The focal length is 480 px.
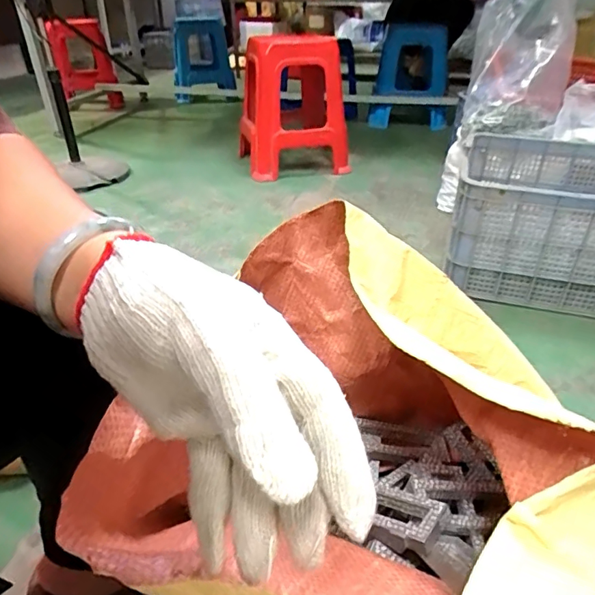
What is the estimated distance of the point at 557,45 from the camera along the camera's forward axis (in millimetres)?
1343

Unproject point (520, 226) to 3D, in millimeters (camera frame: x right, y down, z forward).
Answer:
(469, -150, 1002)

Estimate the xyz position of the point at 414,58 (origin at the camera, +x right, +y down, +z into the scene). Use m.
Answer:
(0.543, -1.112, 2.219)

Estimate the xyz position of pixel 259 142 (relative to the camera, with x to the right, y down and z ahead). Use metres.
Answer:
(-0.141, -0.577, 1.774)

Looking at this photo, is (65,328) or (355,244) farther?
(355,244)

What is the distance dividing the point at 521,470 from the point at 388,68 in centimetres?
243.7

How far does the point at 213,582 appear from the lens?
201 mm

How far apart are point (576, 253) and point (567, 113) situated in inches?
20.18

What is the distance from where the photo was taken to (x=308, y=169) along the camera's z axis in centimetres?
186.7

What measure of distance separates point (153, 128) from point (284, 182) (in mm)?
1082

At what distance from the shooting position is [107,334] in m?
0.20

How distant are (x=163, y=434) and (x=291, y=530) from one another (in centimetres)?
7.2

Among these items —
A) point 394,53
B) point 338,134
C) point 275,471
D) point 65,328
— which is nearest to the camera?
point 275,471

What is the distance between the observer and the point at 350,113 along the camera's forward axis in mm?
2538

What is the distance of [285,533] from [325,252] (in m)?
0.30

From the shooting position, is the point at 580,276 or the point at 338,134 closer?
the point at 580,276

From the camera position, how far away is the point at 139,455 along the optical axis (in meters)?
0.30

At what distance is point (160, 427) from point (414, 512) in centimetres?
24.9

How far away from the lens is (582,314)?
1.08 m

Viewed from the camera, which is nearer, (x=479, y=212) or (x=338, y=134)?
(x=479, y=212)

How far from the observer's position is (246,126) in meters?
1.76

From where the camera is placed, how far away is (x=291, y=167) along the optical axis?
1939mm

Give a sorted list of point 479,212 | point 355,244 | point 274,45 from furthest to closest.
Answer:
point 274,45, point 479,212, point 355,244
